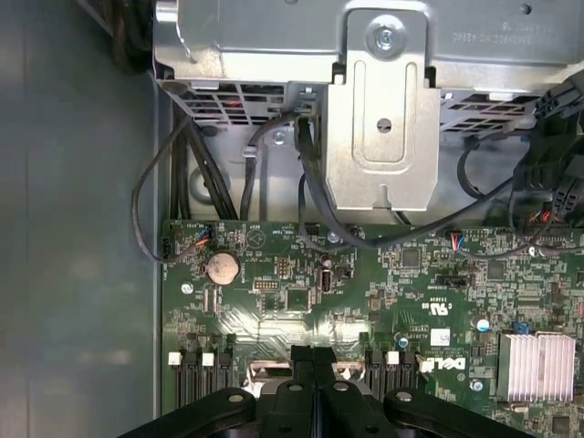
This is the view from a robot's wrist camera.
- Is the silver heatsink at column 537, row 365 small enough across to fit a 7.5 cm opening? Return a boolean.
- true
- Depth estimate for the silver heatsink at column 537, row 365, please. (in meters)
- 0.236 m
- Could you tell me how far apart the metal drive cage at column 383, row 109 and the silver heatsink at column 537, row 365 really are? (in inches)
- 8.1 in
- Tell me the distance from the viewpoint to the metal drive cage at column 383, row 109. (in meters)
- 0.153 m
